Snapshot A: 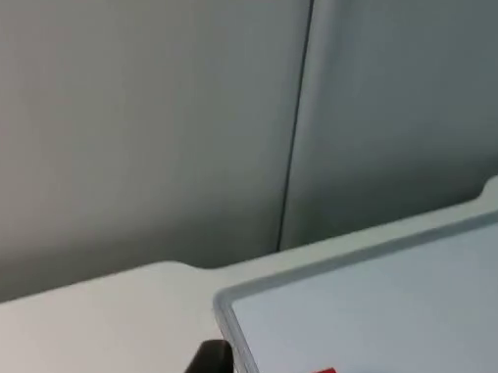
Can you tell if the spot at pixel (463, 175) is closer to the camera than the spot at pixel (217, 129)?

No.

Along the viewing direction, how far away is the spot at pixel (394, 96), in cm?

Around 63.1 cm.

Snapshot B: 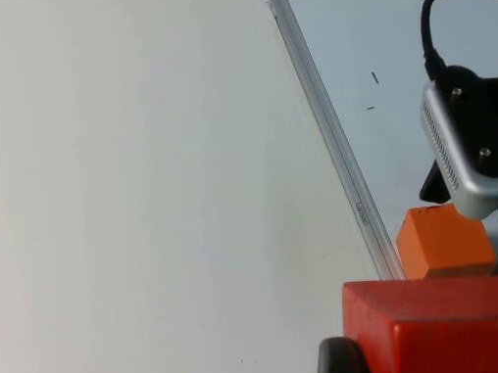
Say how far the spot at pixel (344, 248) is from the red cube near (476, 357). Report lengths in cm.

Around 38.6 cm.

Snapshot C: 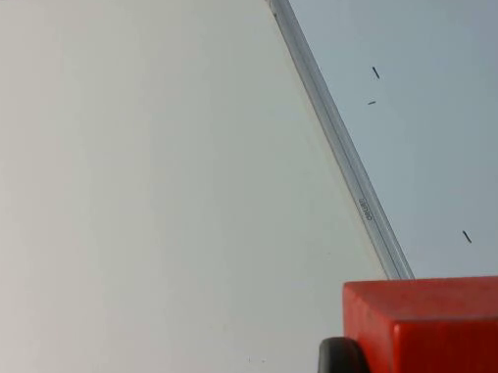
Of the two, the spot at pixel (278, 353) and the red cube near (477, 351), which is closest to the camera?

The red cube near (477, 351).

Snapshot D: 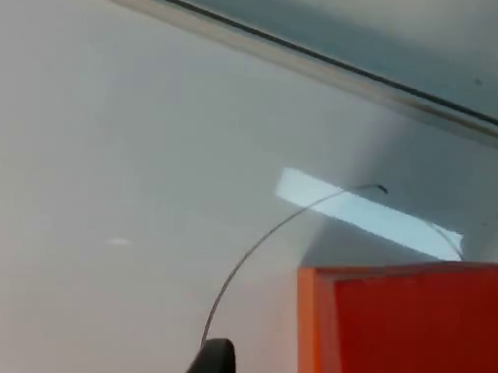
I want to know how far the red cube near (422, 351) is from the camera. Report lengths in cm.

Around 16.2 cm.

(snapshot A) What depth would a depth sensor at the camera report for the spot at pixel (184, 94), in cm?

Around 54.5 cm.

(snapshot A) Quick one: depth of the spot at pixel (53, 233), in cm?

Around 61.5 cm.

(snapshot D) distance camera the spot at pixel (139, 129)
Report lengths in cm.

Around 26.2 cm.

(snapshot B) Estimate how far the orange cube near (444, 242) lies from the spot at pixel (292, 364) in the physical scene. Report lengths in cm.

Around 13.7 cm.

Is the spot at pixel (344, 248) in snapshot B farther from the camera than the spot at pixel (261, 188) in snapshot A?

No.

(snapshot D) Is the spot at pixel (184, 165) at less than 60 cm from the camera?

Yes.

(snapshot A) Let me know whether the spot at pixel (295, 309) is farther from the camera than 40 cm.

Yes.

